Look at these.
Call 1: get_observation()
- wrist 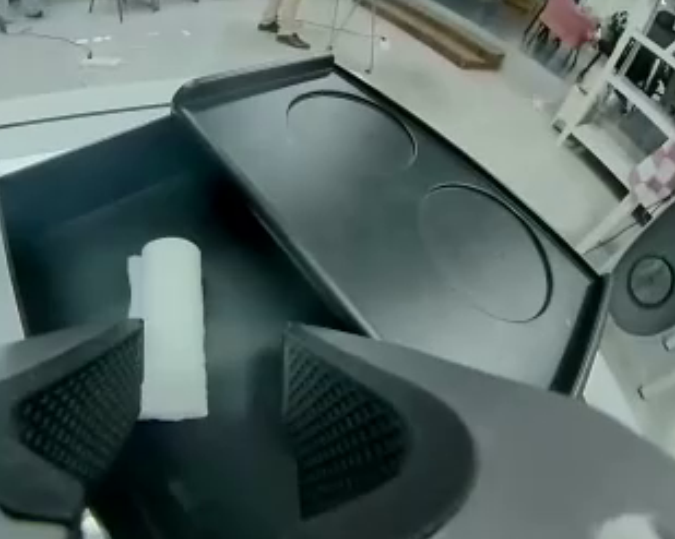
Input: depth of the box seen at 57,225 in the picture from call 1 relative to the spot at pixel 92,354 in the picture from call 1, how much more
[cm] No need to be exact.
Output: 8
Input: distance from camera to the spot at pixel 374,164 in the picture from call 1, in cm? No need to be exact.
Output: 18
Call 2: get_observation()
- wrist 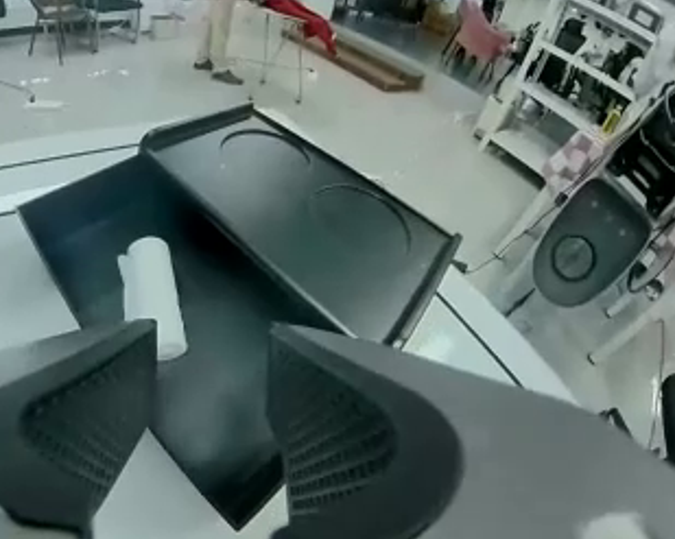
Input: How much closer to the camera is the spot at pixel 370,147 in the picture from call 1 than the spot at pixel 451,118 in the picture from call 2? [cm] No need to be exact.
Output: 291
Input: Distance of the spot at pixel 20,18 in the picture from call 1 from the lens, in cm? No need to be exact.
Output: 141
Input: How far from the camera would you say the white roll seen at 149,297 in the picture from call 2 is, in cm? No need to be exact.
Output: 20
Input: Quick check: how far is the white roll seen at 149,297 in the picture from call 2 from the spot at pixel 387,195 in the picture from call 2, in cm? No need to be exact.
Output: 21
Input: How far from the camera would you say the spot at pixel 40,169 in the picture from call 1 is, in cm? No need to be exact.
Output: 12
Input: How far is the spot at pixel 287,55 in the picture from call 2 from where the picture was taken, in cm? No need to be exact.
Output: 298
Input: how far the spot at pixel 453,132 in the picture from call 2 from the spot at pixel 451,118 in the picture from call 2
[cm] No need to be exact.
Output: 31
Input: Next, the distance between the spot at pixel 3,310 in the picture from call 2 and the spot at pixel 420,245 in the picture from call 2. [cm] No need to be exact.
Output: 32
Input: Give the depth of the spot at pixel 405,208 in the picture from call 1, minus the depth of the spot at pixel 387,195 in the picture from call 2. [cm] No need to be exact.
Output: -12
